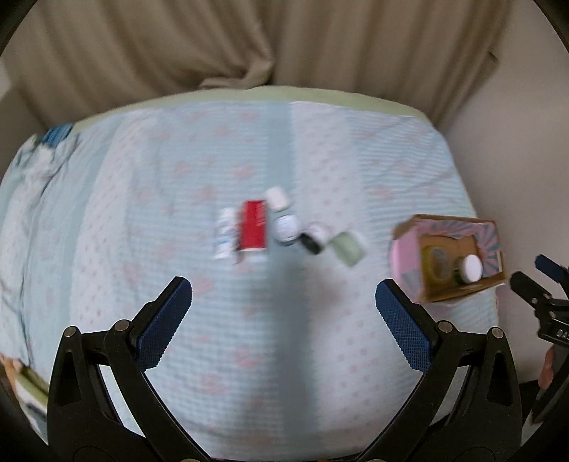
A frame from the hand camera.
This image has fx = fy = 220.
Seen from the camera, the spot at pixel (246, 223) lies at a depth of four hundred eight millimetres.
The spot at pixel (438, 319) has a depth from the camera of three hundred sixty-seven millimetres.
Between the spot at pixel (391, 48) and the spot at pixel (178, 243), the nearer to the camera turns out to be the spot at pixel (178, 243).
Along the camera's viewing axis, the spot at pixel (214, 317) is three hundred fifty-nine millimetres out.
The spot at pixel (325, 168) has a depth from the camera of five hundred twelve millimetres.
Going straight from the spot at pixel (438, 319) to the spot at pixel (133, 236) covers seven hundred nine millimetres.
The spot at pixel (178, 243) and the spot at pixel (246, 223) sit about one hundred fifty-two millimetres from each other.
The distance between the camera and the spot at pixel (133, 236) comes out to four hundred one millimetres.
